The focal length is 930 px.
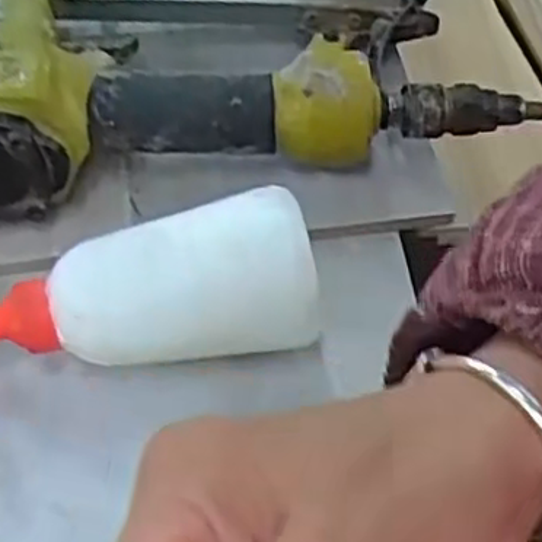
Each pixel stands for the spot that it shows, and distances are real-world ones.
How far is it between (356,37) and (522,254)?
0.949ft

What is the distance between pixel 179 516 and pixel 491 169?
0.43m

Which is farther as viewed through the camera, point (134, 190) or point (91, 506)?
point (134, 190)

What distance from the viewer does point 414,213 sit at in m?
0.43

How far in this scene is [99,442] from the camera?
367 millimetres

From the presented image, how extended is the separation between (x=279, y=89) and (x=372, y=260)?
0.09 meters

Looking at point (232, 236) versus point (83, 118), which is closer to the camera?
point (232, 236)

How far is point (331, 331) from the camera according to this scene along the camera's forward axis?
1.300 feet

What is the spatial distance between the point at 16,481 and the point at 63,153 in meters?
0.14

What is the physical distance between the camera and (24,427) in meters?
0.37

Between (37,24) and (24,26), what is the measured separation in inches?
0.44

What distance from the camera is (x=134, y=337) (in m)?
0.36

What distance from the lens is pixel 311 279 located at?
358 mm

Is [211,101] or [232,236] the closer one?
[232,236]

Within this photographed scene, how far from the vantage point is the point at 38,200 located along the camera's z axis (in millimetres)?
411

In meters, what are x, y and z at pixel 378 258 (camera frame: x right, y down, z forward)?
(0.050, -0.006, 0.434)

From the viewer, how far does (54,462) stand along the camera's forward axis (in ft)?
1.19

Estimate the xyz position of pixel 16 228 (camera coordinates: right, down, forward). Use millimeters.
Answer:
(-112, -18, 427)

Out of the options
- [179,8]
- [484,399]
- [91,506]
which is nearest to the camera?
[484,399]

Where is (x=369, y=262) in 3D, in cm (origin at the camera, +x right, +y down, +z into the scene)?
(4.6, -0.4, 43.3)

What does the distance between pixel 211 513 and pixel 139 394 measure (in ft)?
0.65

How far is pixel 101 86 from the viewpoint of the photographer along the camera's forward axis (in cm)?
41.6

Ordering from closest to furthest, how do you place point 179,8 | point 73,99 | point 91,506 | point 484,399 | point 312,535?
point 312,535
point 484,399
point 91,506
point 73,99
point 179,8
